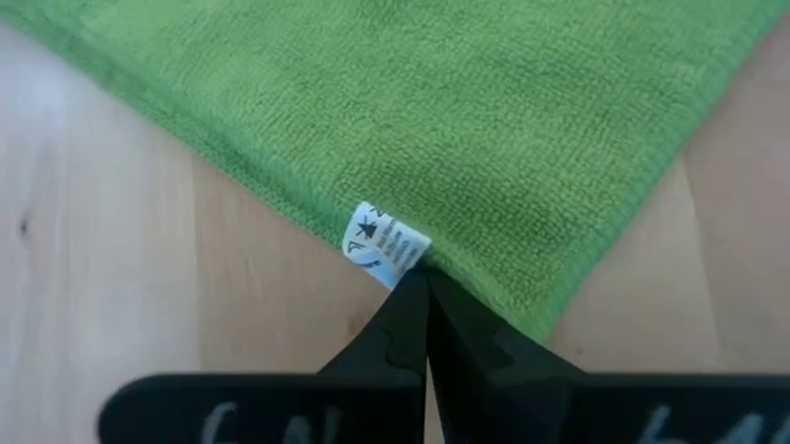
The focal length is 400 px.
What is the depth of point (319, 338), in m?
0.107
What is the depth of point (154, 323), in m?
0.116
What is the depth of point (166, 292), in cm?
11.6
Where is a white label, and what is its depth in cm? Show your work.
Location: (385, 246)
Endpoints: (351, 221), (412, 266)
Apparent span = √((412 - 351)² + (266 - 221)²) = 76 px
True span ≈ 1.9 cm
Distance = focal length × true span / apparent span = 400 × 1.9 / 76 = 10.0 cm
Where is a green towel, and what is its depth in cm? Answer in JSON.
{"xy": [498, 116], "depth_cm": 10.4}
